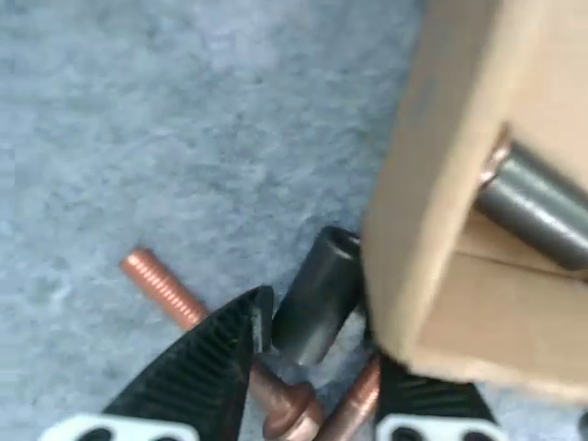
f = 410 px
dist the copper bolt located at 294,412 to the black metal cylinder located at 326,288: 0.04 meters.
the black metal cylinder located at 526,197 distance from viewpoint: 0.09 meters.
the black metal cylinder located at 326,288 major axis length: 0.04 meters.
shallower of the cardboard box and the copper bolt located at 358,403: The cardboard box.
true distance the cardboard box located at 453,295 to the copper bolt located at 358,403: 0.06 meters.
